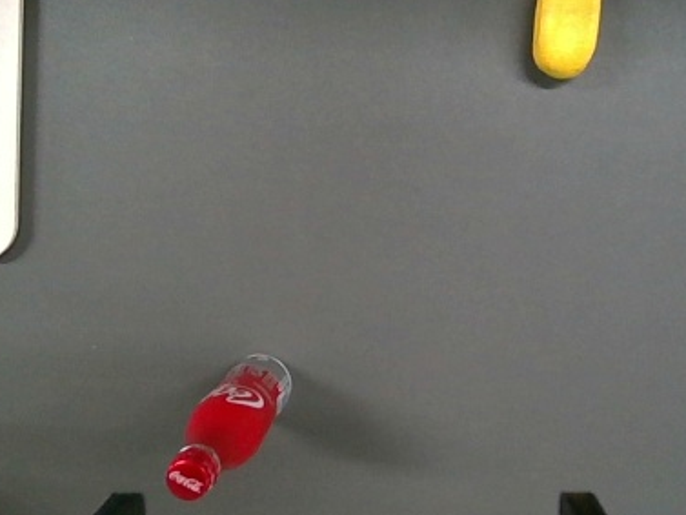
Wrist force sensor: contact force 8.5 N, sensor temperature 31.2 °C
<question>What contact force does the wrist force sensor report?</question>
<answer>The reported contact force is 8.5 N.</answer>
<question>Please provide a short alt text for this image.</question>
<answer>Overhead view of several items on a plain surface, seen from a robot gripper.</answer>
<question>Estimate depth: the red bottle located at (230, 426). Measure in mm. Leave out the unit.</question>
<answer>449</answer>
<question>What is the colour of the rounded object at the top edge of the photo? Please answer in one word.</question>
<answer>Yellow</answer>
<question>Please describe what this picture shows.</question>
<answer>A small bottle with a red cap and label rests on a plain grey surface, with a rounded yellow object at the top edge, part of a pale object at the left edge, and two dark gripper tips at the bottom.</answer>
<question>what is distance between pixel (494, 91) and pixel (574, 332)
Measure in mm. Leave out the unit.</question>
<answer>206</answer>
<question>Distance of pixel (574, 332) from the lens, in mm? Leave out the unit.</question>
<answer>567</answer>
